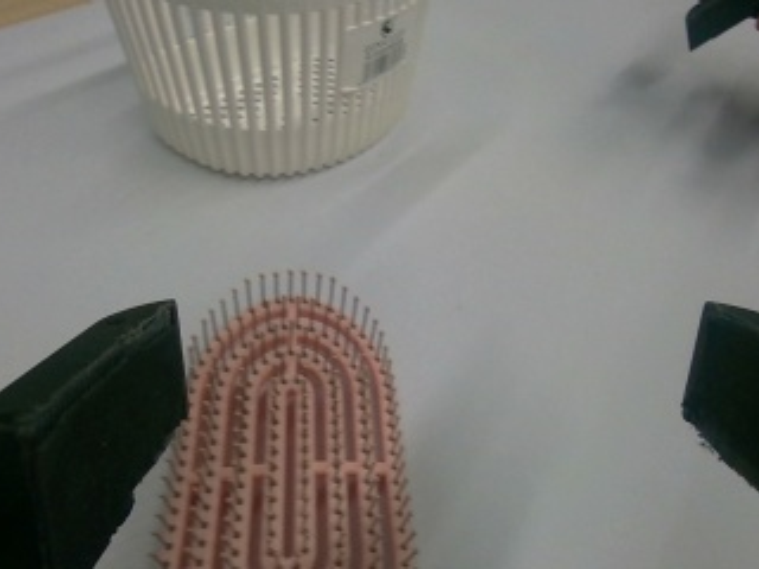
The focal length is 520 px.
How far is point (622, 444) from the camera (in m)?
0.192
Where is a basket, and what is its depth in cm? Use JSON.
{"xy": [276, 77], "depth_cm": 21.0}
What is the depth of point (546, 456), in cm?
18.5
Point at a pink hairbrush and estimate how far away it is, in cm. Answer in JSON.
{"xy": [290, 501], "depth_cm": 15.5}
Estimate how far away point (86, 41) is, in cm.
31.4
